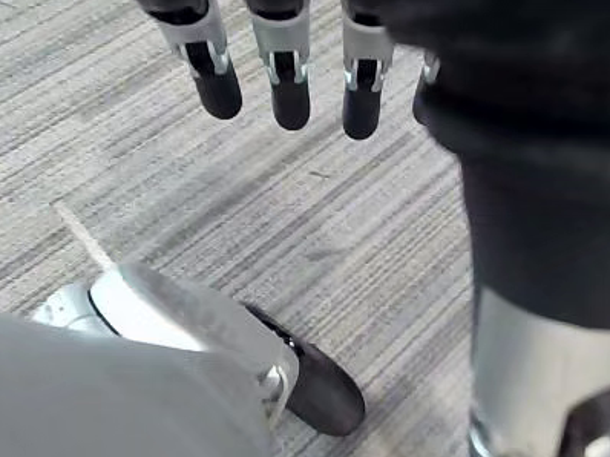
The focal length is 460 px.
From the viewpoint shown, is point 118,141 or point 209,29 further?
point 118,141

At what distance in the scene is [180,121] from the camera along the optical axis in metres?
0.58

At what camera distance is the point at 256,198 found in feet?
1.86

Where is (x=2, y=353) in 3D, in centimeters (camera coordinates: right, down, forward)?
(-8.0, 3.3, 13.2)

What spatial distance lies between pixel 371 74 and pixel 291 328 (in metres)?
0.41

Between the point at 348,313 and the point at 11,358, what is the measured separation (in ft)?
1.43

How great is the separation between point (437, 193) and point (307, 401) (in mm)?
300

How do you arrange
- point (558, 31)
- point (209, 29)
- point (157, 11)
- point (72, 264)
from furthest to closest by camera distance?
point (72, 264), point (209, 29), point (157, 11), point (558, 31)

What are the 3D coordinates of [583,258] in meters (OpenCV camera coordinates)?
(0.032, 0.003, 0.051)

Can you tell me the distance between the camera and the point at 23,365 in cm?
13.6

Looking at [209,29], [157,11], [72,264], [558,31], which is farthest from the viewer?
[72,264]

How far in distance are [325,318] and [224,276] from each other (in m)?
0.13

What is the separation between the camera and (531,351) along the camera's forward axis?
6.2 centimetres

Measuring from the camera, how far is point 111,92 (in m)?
0.58

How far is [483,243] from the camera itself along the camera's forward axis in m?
0.06

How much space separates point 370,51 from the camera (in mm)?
136

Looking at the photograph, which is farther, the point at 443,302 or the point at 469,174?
the point at 443,302

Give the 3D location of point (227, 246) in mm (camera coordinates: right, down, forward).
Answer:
(-90, 20, 549)

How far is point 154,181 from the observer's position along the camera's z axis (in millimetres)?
559

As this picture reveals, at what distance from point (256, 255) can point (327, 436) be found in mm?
214

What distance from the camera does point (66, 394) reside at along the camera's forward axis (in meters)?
0.14

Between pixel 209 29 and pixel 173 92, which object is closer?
pixel 209 29

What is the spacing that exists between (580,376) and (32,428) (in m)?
0.13
